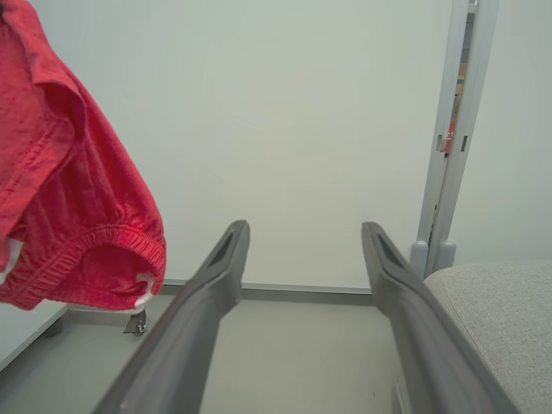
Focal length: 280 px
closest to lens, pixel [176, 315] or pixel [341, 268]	Pixel [176, 315].
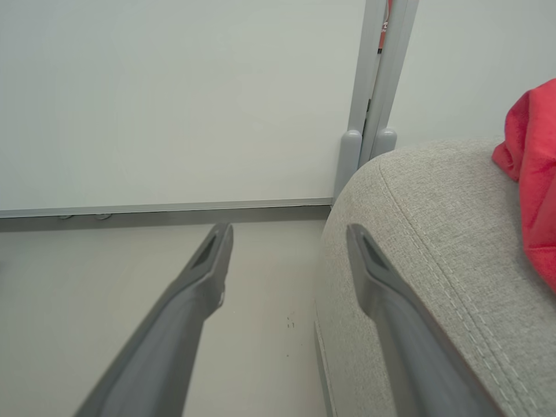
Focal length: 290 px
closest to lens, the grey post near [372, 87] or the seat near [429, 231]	The seat.
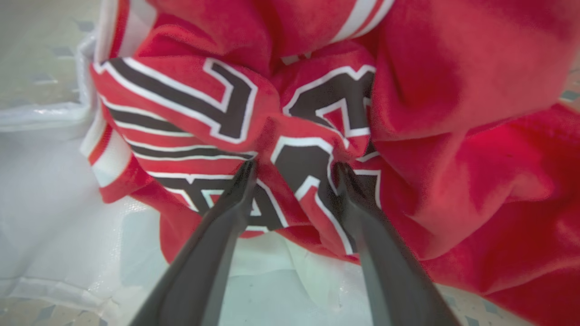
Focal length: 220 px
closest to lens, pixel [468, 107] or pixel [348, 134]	Pixel [468, 107].
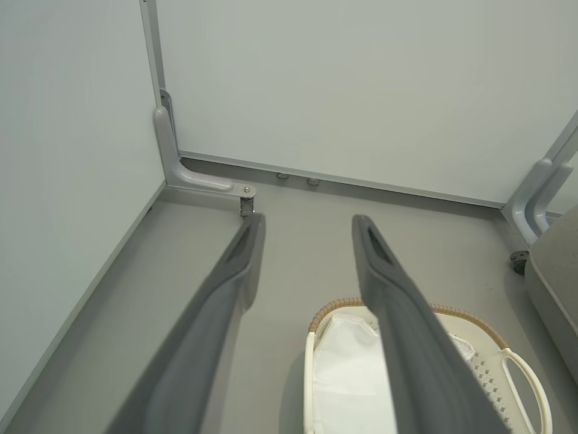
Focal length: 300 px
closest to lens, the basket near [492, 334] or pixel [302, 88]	The basket near [492, 334].
